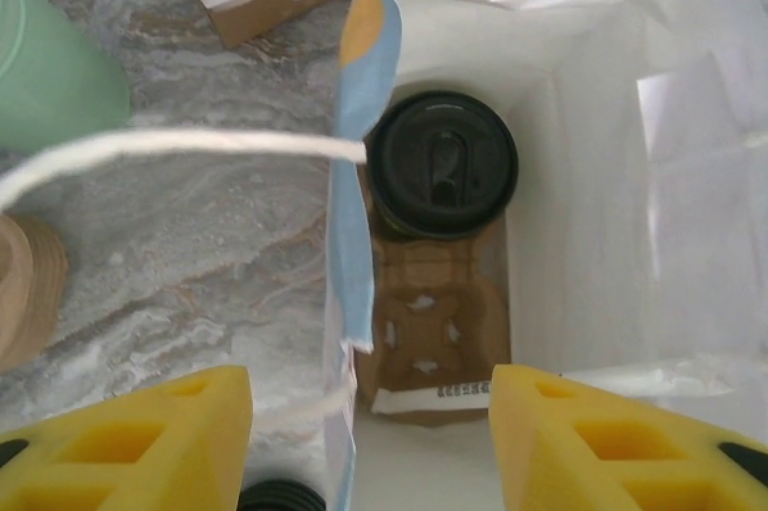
| the paper bag at pixel <614, 152> fingertip range | 173 mm |
| the brown cardboard carrier at pixel <441, 338> sideways correction | right: 55 mm |
| hand lateral shift for the takeout coffee at pixel <443, 163> | right: 41 mm |
